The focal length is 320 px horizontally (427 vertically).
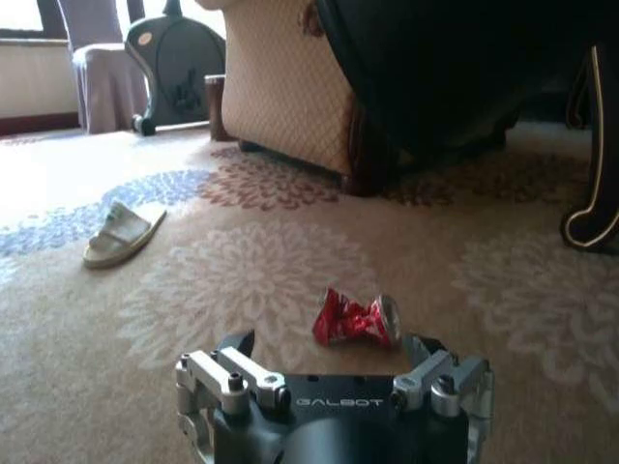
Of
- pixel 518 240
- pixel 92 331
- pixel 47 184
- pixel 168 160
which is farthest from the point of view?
pixel 168 160

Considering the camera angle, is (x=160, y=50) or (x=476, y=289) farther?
(x=160, y=50)

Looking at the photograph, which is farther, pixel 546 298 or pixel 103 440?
pixel 546 298

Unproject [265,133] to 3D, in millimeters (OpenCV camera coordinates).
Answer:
(-174, -279, 1159)

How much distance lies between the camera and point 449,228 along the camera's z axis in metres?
0.704

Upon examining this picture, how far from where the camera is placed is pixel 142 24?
6.296 feet

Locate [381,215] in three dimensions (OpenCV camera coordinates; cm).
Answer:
(17.1, -3.7, 78.0)

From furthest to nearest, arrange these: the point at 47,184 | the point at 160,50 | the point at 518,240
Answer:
1. the point at 160,50
2. the point at 47,184
3. the point at 518,240

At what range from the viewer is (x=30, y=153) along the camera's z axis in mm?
1614

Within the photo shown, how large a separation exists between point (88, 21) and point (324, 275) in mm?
2733

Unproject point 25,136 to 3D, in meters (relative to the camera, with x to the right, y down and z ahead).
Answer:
(-1.939, -0.496, 2.120)

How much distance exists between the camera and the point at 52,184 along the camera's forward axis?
1127 mm

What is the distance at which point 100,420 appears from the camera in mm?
340

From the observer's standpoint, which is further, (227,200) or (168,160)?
(168,160)

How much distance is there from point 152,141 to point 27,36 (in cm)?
155.3

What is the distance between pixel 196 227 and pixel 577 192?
1018 millimetres

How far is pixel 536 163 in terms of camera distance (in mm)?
1096

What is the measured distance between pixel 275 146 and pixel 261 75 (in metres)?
0.194

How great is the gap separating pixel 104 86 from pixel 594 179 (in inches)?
100.27

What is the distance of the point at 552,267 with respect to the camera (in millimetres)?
555

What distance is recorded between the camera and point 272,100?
3.587 ft

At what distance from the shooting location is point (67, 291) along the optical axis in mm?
550

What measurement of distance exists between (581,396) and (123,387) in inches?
20.66
